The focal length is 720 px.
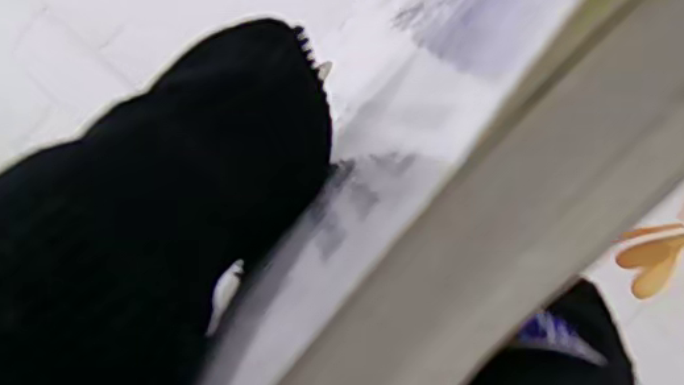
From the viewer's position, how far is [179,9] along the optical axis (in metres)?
0.636

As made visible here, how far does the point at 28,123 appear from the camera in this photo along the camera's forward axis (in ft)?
2.101

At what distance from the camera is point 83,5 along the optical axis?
64.8cm

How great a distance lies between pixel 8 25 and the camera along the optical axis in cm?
65.5

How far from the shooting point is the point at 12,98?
64.5 cm
